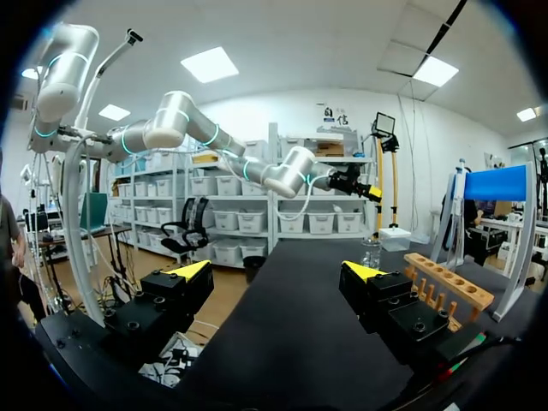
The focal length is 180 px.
Prompt: closer to camera: the point at [197, 154] or the point at [265, 351]?
Response: That's the point at [265, 351].

Prompt: Give the depth of the point at [265, 157] relative to the camera.
Response: That's 2.10 m.

Prompt: From where the camera sits, does the point at [201, 54] lie nearer than the point at [371, 89]? Yes or no?
Response: Yes.

Prompt: I'd like the distance from the camera to the point at [346, 114].
Response: The camera is 2.30 m from the point at [346, 114].

